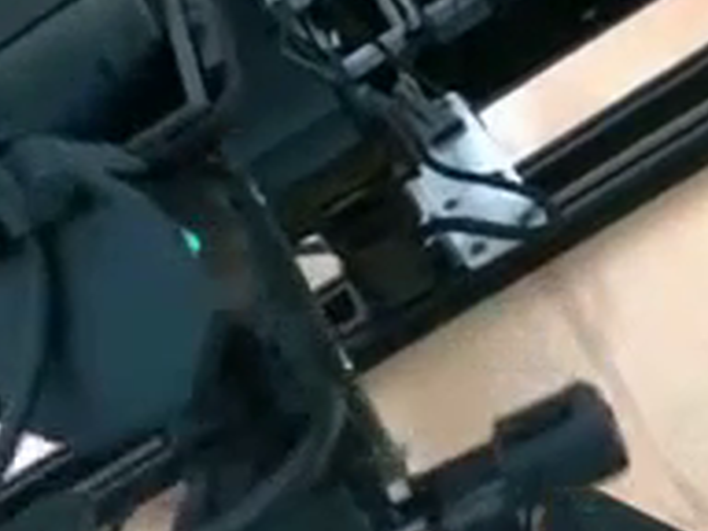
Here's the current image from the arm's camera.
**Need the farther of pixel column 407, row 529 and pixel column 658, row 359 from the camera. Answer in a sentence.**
Of the pair pixel column 407, row 529 and pixel column 658, row 359, the one farther out is pixel column 658, row 359.

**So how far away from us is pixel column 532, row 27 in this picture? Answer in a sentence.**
Pixel column 532, row 27 appears at a camera distance of 236.8 cm.

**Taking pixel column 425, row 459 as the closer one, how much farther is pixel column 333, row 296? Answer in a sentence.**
With pixel column 425, row 459 set to zero depth, pixel column 333, row 296 sits at 10.4 cm.

